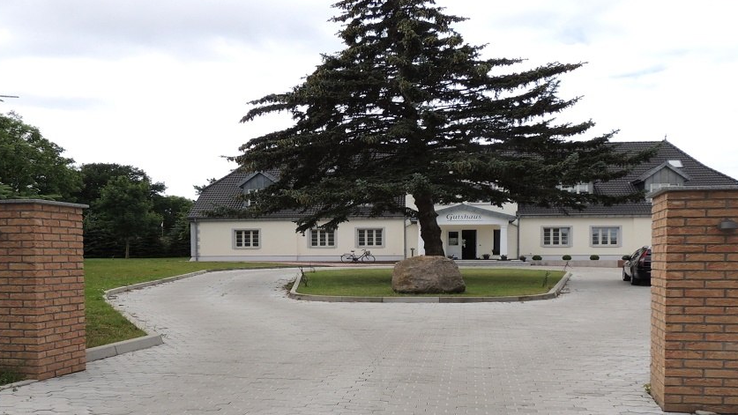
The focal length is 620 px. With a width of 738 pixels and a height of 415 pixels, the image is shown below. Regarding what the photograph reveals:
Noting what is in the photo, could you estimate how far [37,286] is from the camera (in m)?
6.43

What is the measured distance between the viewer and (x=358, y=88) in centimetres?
2106

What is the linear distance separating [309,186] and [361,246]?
70.5 feet

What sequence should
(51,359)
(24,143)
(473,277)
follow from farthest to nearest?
(24,143) > (473,277) > (51,359)

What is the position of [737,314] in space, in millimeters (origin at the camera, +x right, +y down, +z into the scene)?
(3146, 911, 5308)

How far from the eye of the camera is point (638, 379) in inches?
267

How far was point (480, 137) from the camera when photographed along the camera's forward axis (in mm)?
21908

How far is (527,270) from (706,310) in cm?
2447

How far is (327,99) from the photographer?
68.5 feet

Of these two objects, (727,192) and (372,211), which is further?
(372,211)

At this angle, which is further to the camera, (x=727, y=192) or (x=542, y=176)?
(x=542, y=176)

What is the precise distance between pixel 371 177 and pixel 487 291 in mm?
5395

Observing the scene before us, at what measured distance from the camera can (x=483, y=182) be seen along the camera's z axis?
22282 millimetres

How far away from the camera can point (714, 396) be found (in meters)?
5.37

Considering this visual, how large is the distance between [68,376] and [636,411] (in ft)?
19.4

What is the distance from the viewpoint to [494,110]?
70.5 feet

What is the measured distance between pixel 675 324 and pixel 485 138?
17.0 m

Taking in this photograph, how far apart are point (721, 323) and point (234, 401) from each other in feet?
14.6

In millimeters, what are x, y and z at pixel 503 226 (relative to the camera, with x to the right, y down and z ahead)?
(8844, 1216, 40755)

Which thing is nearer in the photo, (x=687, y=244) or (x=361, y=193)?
(x=687, y=244)

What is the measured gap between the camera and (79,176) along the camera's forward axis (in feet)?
167

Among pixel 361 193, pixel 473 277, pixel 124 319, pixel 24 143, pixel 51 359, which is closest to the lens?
pixel 51 359

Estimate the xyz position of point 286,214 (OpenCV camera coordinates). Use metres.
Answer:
(-5.79, 0.49, 43.26)
